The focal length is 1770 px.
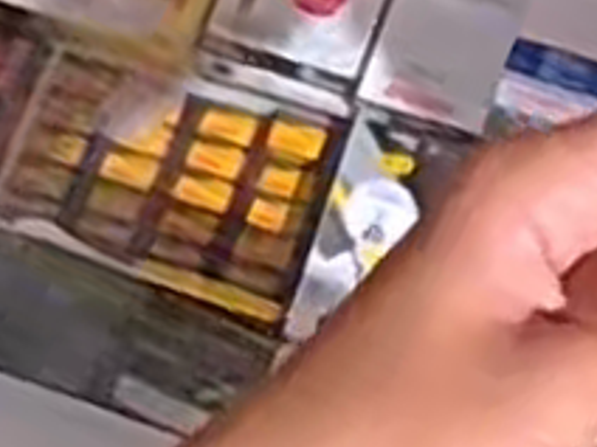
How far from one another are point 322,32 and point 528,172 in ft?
1.23

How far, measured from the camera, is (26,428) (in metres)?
0.49

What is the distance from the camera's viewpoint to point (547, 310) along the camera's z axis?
1.191 ft

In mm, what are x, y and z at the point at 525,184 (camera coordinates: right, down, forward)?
(46, -8, 360)

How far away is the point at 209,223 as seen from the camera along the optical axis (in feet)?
2.47

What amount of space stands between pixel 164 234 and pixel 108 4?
10.4 cm

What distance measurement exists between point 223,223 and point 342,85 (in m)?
0.08

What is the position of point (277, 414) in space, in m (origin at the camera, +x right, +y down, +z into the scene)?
(-0.004, 0.039, 0.366)

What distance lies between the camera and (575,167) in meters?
0.36

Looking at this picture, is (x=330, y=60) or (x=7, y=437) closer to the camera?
(x=7, y=437)

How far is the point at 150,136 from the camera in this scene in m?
0.75

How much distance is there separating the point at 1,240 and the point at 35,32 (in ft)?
0.32

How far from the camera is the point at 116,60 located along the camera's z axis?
74.8 cm

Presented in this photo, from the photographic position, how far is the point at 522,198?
0.36 m

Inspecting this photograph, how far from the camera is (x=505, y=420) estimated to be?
35.6 cm

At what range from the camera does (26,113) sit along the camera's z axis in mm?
752

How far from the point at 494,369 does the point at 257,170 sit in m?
0.40

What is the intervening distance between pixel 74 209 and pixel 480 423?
16.59 inches

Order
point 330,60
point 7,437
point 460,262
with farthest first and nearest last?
point 330,60
point 7,437
point 460,262

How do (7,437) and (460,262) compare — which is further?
(7,437)

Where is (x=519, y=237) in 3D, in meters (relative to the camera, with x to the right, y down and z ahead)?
(0.045, 0.003, 0.360)

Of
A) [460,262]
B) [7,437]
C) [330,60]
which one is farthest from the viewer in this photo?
[330,60]
